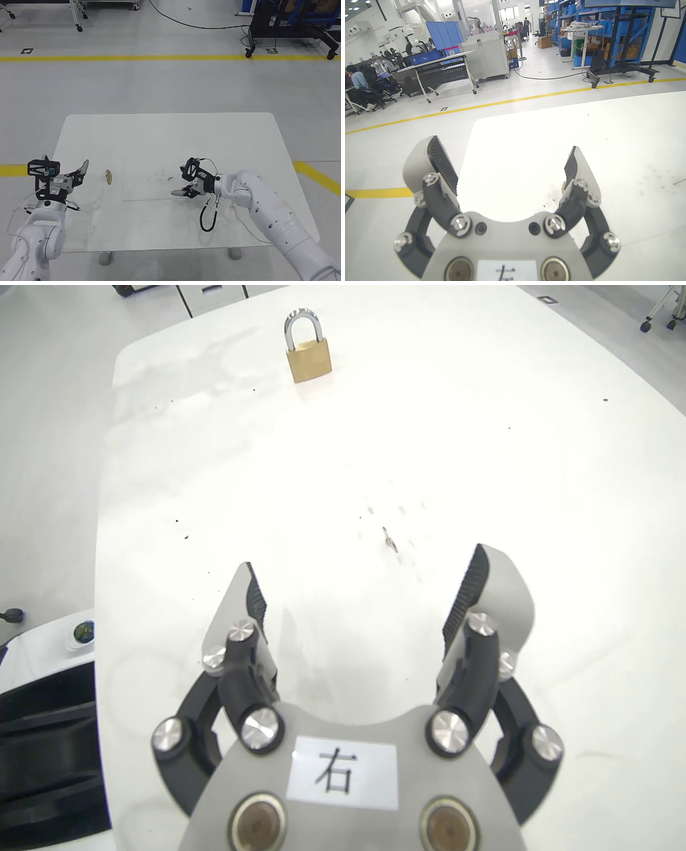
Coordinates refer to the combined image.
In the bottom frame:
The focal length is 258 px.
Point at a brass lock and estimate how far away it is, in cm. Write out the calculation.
Pixel: (307, 354)
Edges: (287, 349), (325, 337)
Apparent span = sqrt((325 - 287)^2 + (349 - 337)^2) = 40 px
Physical span: about 4.1 cm
Distance from the camera = focal length * physical span / apparent span = 258 * 4.1 / 40 = 26.4 cm
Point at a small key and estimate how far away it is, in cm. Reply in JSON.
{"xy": [389, 541], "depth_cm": 19.5}
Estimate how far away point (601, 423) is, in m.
0.223
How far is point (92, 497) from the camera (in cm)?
119.6
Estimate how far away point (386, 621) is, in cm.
17.3
